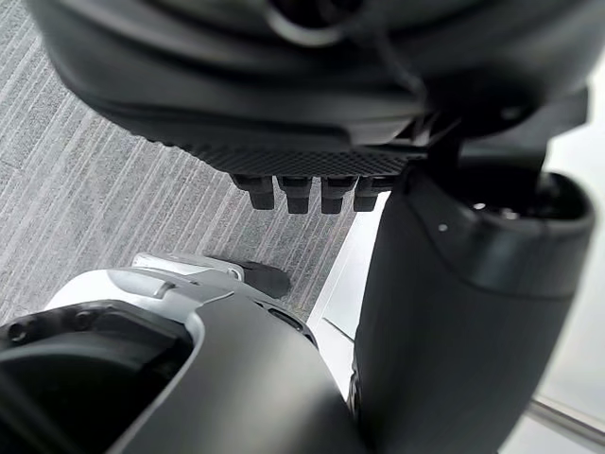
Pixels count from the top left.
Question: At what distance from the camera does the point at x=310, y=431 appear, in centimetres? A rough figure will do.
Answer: Around 6 cm.

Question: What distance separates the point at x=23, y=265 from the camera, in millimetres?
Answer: Around 543 mm.

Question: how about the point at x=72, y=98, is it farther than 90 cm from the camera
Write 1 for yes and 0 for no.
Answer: 0

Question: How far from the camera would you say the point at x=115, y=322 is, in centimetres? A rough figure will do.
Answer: Around 8 cm.

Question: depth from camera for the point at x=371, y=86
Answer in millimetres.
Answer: Around 47 mm.

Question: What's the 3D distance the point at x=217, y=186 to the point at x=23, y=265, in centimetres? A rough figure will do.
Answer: Around 40 cm.

